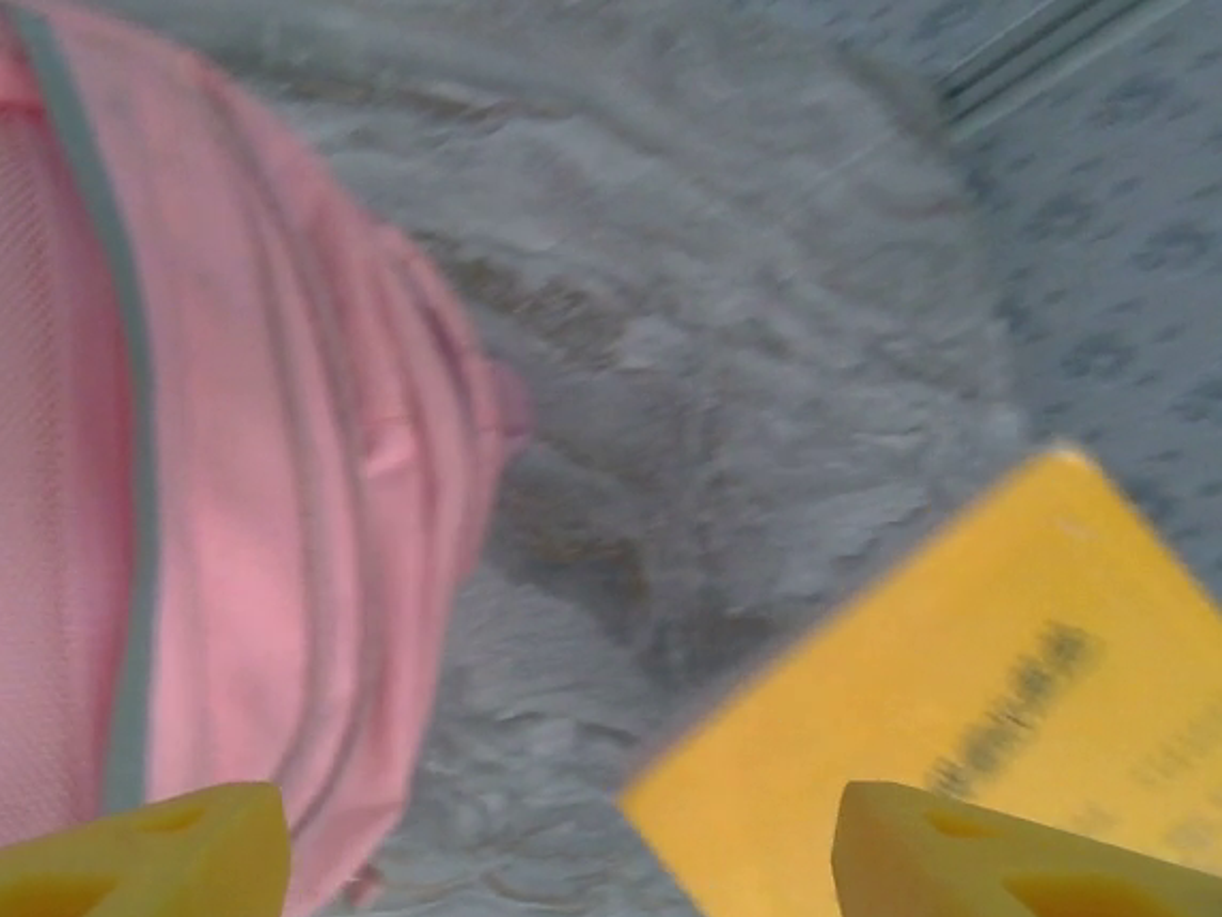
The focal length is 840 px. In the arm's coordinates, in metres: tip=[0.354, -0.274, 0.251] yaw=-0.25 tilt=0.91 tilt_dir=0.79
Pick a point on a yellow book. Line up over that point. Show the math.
Yellow book: at (964, 706)
Spot straight below the gripper: (188, 790)
Offset right in the image ≈ 0.137 m
Offset up in the image ≈ 0.021 m
Image right, in the arm's axes = (cos(yaw), sin(yaw)) = (cos(-0.25), sin(-0.25)) = (0.969, -0.247)
Image up, in the arm's axes = (-sin(yaw), cos(yaw)) = (0.247, 0.969)
Move = offset right · image right + offset up · image up = 0.137 · (0.969, -0.247) + 0.021 · (0.247, 0.969) = (0.138, -0.013) m
New position = tip + move = (0.354, -0.274) + (0.138, -0.013) = (0.492, -0.287) m
Length of the move = √(0.138² + (-0.013)²) = 0.139 m
Lined up already (within 0.02 m)? 0.139 ≥ 0.02, so no
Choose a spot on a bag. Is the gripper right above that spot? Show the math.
Bag: at (114, 428)
Spot straight below the gripper: (188, 790)
Offset right in the image ≈ -0.045 m
Offset up in the image ≈ 0.077 m
Image right, in the arm's axes = (cos(yaw), sin(yaw)) = (cos(-0.25), sin(-0.25)) = (0.969, -0.247)
Image up, in the arm's axes = (-sin(yaw), cos(yaw)) = (0.247, 0.969)
Move = offset right · image right + offset up · image up = -0.045 · (0.969, -0.247) + 0.077 · (0.247, 0.969) = (-0.025, 0.086) m
New position = tip + move = (0.354, -0.274) + (-0.025, 0.086) = (0.329, -0.188) m
Length of the move = √((-0.025)² + 0.086²) = 0.090 m
Lined up (within 0.02 m)? 0.090 ≥ 0.02, so no
